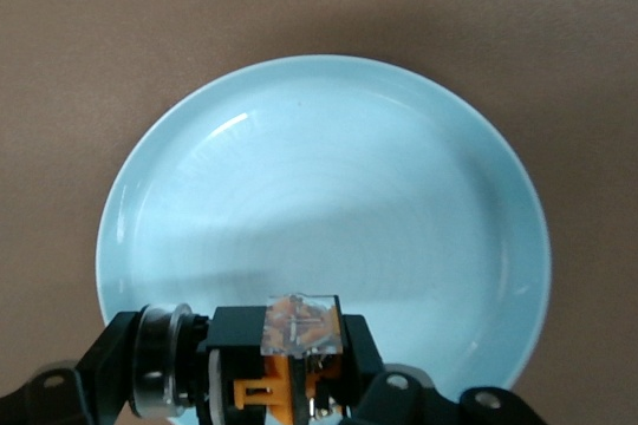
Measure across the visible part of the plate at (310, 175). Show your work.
True size: about 17.3 cm
Edges: (124, 165), (550, 260)
Size in pixels = sqrt((550 - 124)^2 + (260 - 165)^2) = 436 px
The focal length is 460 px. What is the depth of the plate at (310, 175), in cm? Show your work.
Depth = focal length * true size / size in pixels = 460 * 17.3 / 436 = 18.3 cm
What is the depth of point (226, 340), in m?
0.131
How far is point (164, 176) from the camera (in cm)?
19.3
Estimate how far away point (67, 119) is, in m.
0.201
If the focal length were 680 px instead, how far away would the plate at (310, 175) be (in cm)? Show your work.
Depth = focal length * true size / size in pixels = 680 * 17.3 / 436 = 27.0 cm
